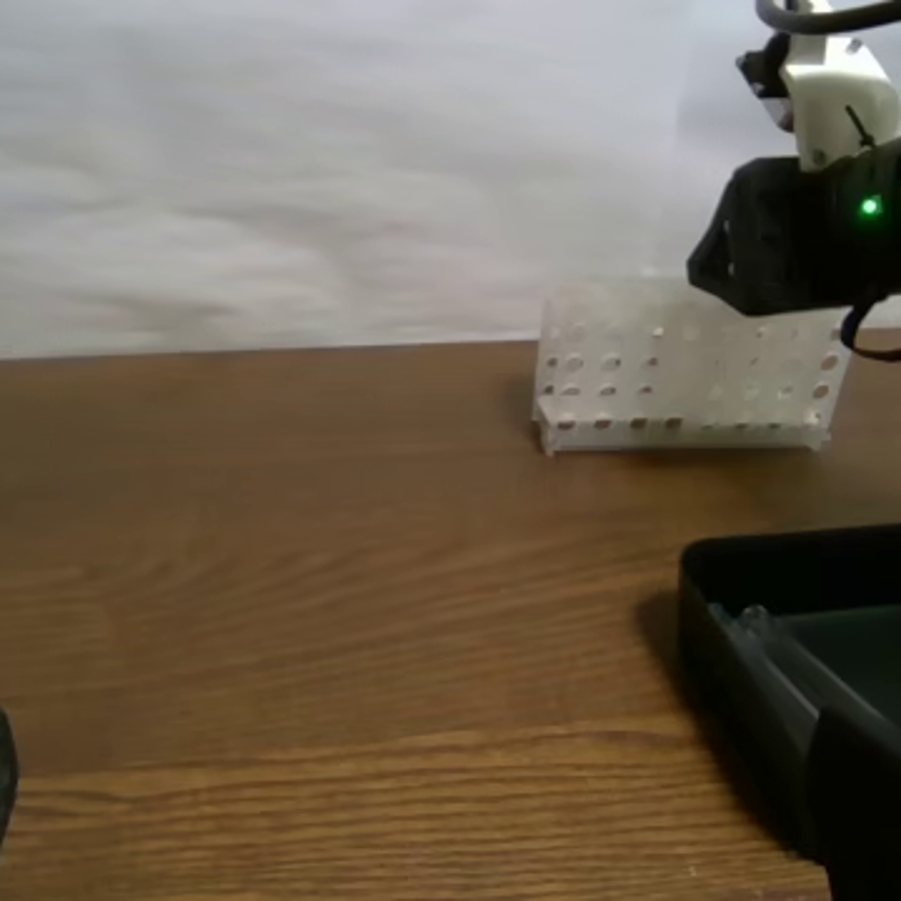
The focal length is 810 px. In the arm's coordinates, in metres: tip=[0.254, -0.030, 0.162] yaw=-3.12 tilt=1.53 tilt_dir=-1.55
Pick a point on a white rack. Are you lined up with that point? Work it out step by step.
White rack: at (666, 374)
Spot straight below the gripper: below the picture
Error right in the picture ≈ 0.134 m
Error up in the picture ≈ 0.383 m
Picture right, in the arm's axes = (cos(yaw), sin(yaw)) = (cos(-3.12), sin(-3.12)) = (-1.000, -0.022)
Picture up, in the arm's axes = (-sin(yaw), cos(yaw)) = (0.022, -1.000)
Move = error right × picture right + error up × picture up = 0.134 × (-1.000, -0.022) + 0.383 × (0.022, -1.000) = (-0.126, -0.386) m
Goal = tip + move = (0.254, -0.030) + (-0.126, -0.386) = (0.128, -0.416) m
Distance to move = √((-0.126)² + (-0.386)²) = 0.406 m
Lined up (within 0.02 m)? 0.406 ≥ 0.02, so no
